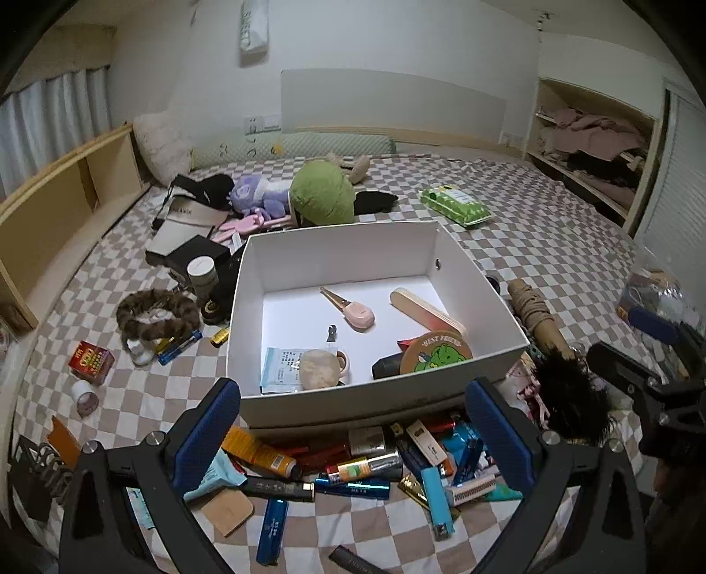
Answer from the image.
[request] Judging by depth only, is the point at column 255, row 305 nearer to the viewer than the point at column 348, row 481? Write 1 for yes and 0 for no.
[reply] 0
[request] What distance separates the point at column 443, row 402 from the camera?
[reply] The distance from the camera to the point at column 443, row 402 is 27.8 cm.
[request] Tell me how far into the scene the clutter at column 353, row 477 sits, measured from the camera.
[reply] Measured from the camera, the clutter at column 353, row 477 is 24.0 cm away.
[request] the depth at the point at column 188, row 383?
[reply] The distance from the camera to the point at column 188, row 383 is 32.4 cm.
